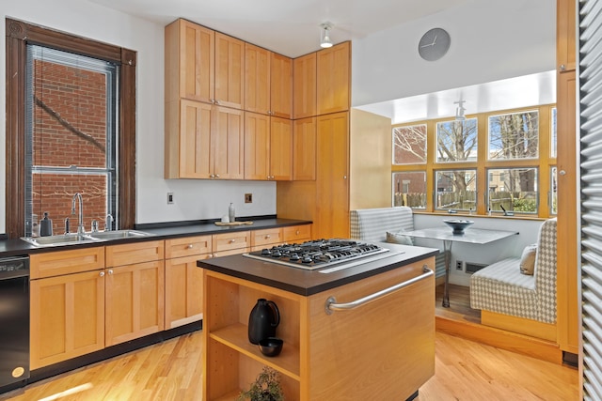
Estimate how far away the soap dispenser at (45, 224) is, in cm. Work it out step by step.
Edges: (45, 211), (45, 236)
True size ~ 19.2 cm
Size in pixels = 236 - 211 = 25 px
Focal length ~ 370 px
Distance = focal length * true size / size in pixels = 370 * 19.2 / 25 = 284.2 cm
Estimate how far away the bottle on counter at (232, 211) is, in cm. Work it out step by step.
Edges: (231, 202), (232, 222)
True size ~ 22.0 cm
Size in pixels = sqrt((232 - 231)**2 + (222 - 202)**2) = 20 px
Distance = focal length * true size / size in pixels = 370 * 22.0 / 20 = 407.0 cm
